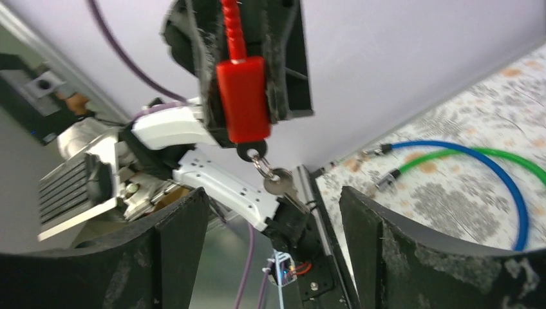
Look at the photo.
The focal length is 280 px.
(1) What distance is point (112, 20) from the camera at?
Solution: 62.0 cm.
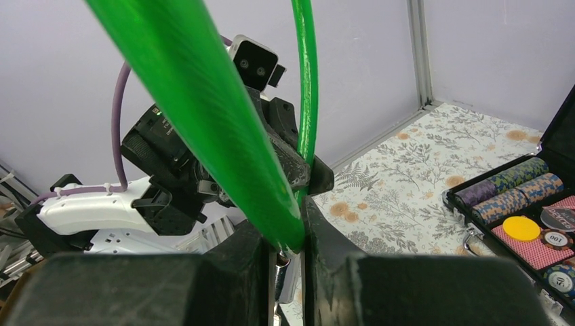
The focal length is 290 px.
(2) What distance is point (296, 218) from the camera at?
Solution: 9.3 cm.
